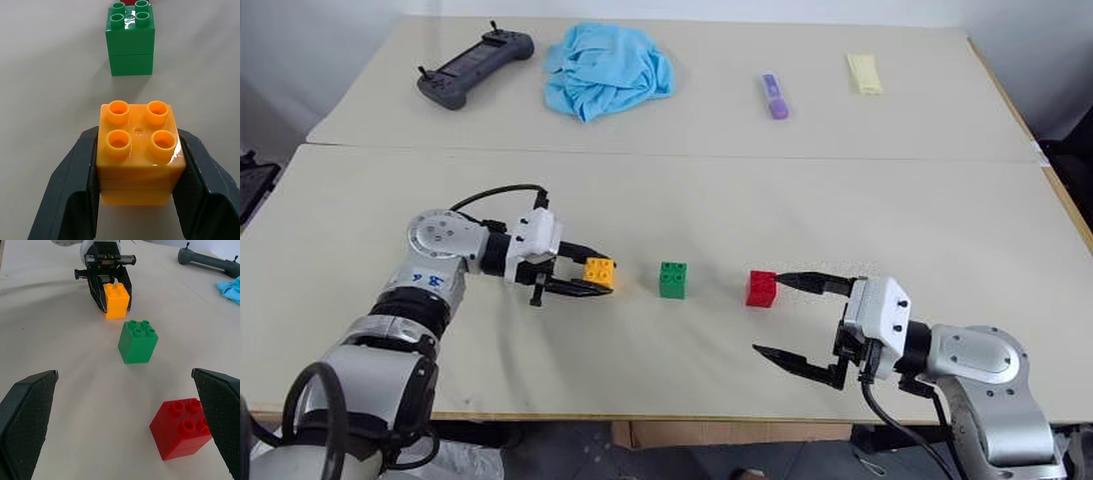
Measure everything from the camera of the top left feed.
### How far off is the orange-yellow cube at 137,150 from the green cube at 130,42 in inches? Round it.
3 inches

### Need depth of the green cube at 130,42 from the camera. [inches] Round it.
5 inches

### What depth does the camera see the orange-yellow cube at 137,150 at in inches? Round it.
3 inches

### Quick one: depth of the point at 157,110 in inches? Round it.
3 inches

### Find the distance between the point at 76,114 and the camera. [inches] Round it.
5 inches

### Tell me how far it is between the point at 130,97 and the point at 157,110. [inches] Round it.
2 inches

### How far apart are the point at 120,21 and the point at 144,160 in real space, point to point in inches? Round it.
4 inches

